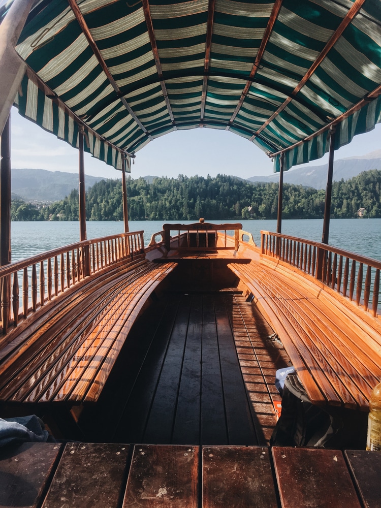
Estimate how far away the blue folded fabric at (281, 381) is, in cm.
240.0
